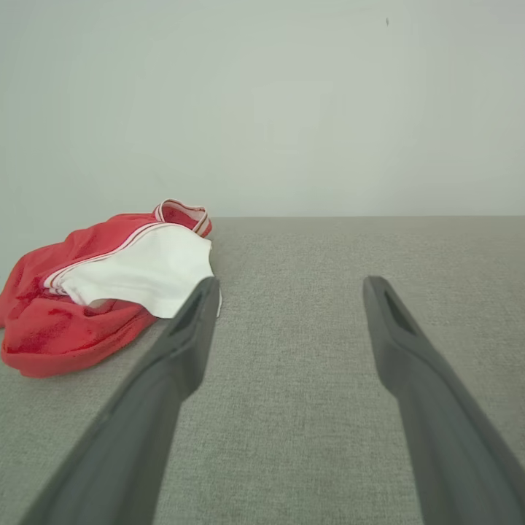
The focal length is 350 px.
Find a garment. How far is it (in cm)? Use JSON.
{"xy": [109, 279], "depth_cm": 27.3}
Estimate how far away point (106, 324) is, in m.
0.25
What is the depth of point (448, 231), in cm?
41.0
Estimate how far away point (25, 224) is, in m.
0.70
